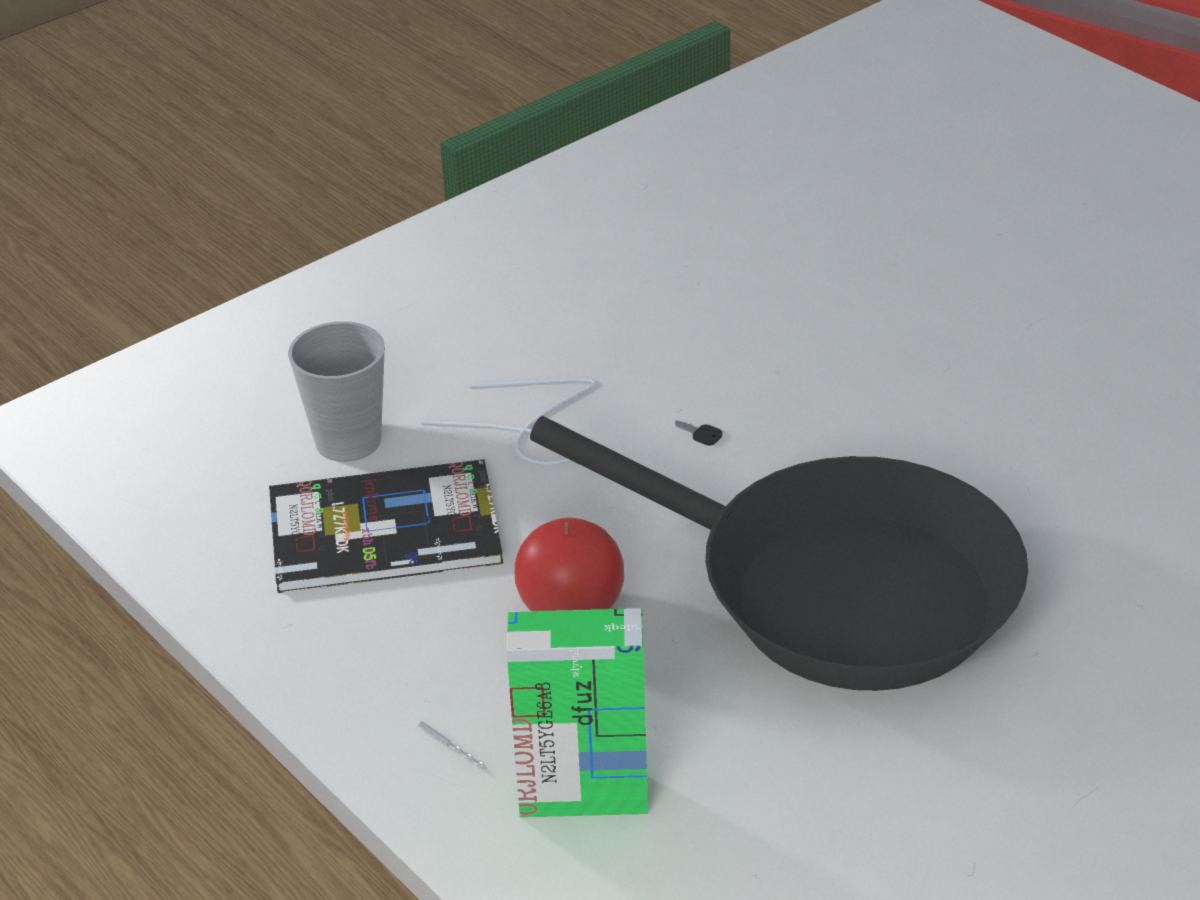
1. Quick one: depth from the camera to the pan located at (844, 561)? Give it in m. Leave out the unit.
1.75
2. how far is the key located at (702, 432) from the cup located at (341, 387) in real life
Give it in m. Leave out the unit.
0.30
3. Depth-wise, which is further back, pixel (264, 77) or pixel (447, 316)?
pixel (264, 77)
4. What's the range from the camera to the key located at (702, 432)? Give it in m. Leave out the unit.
1.89
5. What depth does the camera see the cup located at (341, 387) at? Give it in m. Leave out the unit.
1.82
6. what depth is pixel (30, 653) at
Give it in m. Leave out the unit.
3.05
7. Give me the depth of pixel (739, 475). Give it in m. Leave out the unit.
1.85
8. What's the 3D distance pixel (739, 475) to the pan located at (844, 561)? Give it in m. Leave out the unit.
0.14
